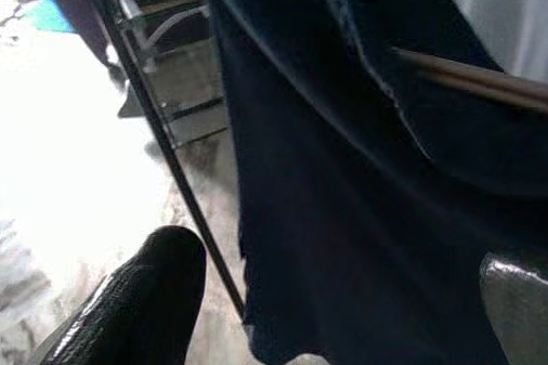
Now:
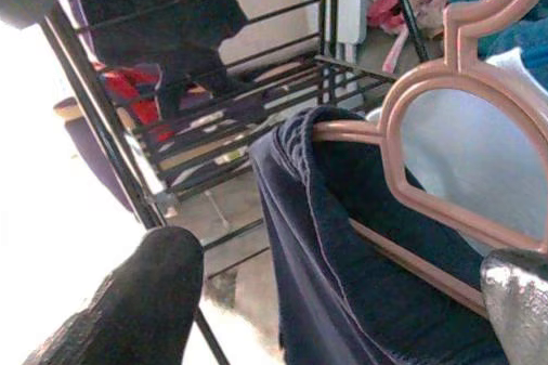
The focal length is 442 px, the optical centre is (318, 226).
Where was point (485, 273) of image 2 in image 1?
on the gripper
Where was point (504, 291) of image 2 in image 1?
on the gripper
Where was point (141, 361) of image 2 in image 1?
on the gripper
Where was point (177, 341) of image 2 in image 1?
on the gripper
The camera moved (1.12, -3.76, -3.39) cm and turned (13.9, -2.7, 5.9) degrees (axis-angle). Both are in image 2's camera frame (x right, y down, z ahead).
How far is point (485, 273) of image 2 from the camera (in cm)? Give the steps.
Match in image 1: it moves with the camera, so can't triangulate
Depth by eye ~ 10.0 cm
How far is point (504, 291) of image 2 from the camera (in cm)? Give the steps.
Match in image 1: it moves with the camera, so can't triangulate
Depth by eye ~ 9.1 cm
